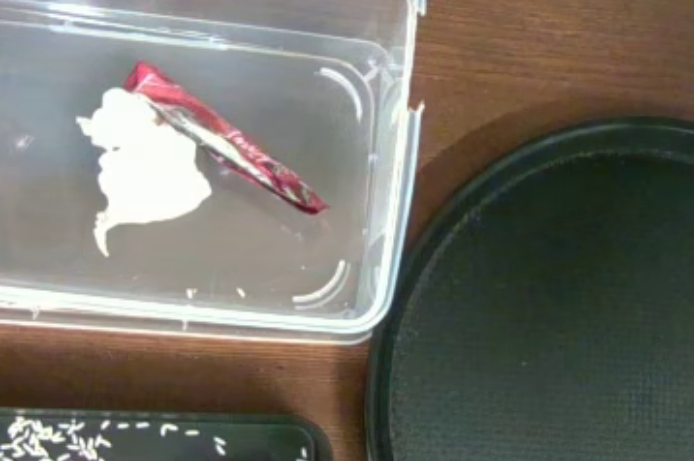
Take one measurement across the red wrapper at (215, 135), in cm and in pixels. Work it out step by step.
Physical span ≈ 13.0 cm
Endpoints: (132, 73), (318, 212)
Span in the image = √((318 - 132)² + (212 - 73)²) = 232 px
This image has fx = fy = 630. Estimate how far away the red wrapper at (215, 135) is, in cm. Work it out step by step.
Distance from the camera = focal length · physical span / span in the image = 630 · 13.0 / 232 = 35.3 cm
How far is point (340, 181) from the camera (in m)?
0.390
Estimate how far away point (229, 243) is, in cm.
37.8
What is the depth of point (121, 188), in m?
0.344
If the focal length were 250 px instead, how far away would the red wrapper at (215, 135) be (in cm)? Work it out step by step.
Distance from the camera = focal length · physical span / span in the image = 250 · 13.0 / 232 = 14.0 cm
